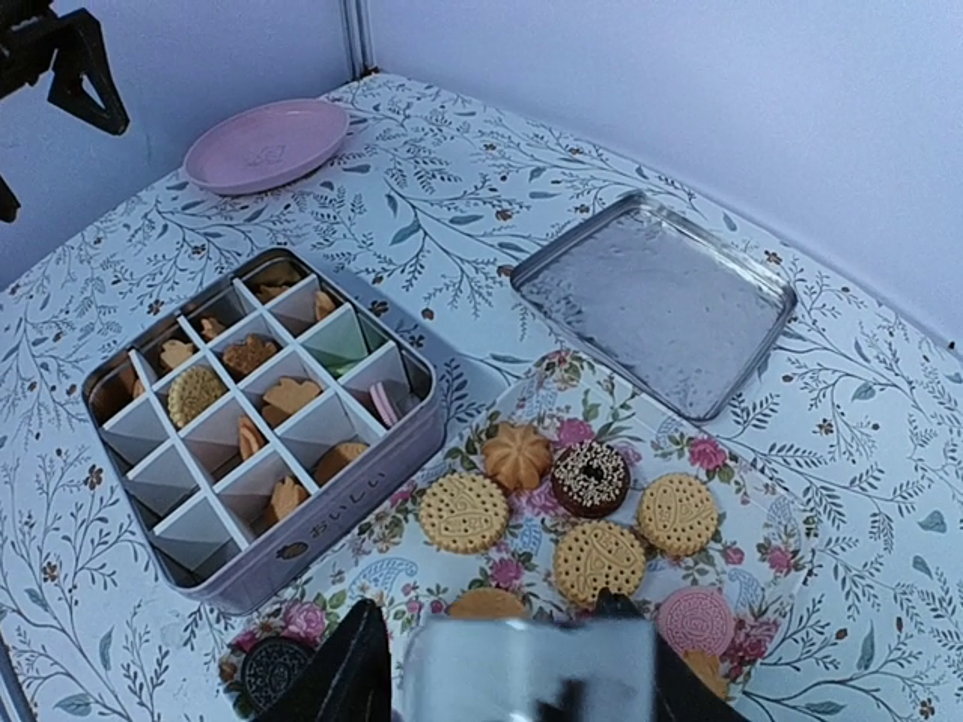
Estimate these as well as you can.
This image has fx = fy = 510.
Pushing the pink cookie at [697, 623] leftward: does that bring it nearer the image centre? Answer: yes
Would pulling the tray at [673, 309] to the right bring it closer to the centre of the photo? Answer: no
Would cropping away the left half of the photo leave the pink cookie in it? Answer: yes
